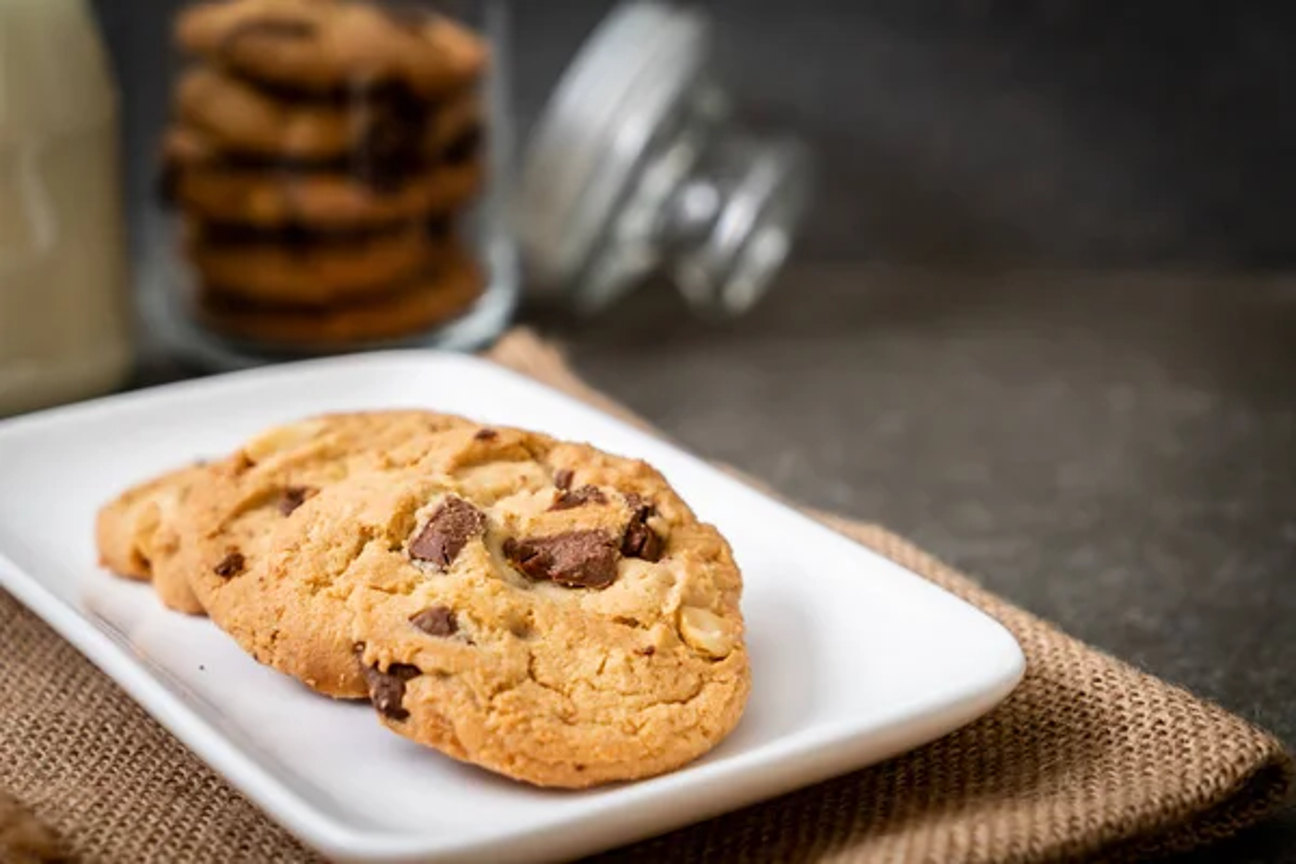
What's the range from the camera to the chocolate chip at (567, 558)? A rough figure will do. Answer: Approximately 0.44 meters
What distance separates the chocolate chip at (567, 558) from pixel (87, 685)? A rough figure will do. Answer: Approximately 0.09 meters
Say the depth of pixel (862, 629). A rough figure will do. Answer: Approximately 0.46 meters
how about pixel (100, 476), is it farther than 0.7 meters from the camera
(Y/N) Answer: N
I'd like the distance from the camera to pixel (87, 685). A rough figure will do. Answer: Approximately 0.48 meters
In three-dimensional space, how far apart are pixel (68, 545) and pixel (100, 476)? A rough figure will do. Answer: Approximately 0.03 meters
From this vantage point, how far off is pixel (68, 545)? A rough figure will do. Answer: Approximately 0.50 meters
